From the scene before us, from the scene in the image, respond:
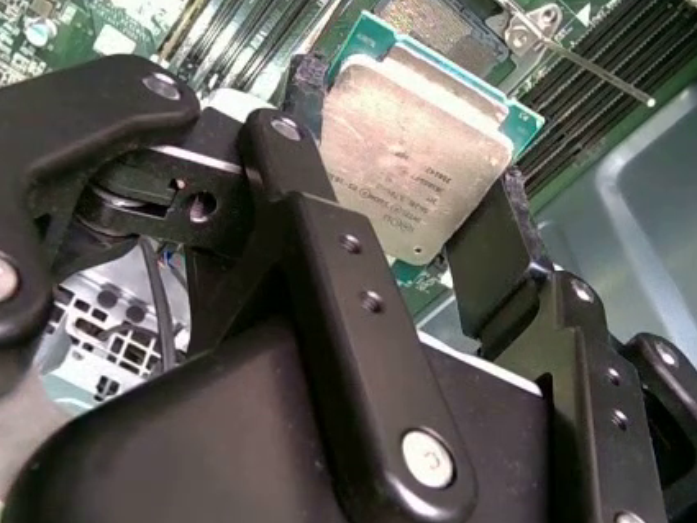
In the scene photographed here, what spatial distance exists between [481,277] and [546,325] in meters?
0.030

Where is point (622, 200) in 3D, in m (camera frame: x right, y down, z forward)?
(0.110, -0.024, 0.258)

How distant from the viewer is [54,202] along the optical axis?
86mm

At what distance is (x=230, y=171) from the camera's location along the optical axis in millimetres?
107

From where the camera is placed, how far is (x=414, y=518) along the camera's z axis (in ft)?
0.199

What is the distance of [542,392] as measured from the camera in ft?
0.338

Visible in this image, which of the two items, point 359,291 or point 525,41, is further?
point 525,41

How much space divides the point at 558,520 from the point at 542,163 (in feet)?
0.727

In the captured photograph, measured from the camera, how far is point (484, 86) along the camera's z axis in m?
0.139

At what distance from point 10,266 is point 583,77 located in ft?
0.788

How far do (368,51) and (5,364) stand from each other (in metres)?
0.096

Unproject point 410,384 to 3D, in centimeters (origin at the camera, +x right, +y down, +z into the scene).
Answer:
(0.7, 1.4, 7.4)

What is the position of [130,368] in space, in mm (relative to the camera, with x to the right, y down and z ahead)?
(-99, 48, 295)

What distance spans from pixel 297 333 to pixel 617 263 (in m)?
0.192

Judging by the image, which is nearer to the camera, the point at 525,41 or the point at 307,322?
the point at 307,322

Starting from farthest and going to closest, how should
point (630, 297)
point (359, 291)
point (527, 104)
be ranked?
point (527, 104)
point (630, 297)
point (359, 291)

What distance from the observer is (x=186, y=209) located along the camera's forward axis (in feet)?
0.354

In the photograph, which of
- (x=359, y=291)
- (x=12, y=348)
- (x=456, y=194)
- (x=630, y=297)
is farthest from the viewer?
(x=630, y=297)

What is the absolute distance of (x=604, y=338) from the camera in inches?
4.46

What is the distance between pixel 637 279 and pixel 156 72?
184 millimetres

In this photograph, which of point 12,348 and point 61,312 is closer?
point 12,348

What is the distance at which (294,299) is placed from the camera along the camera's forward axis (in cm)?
8.5

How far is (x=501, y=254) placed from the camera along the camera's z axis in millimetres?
141
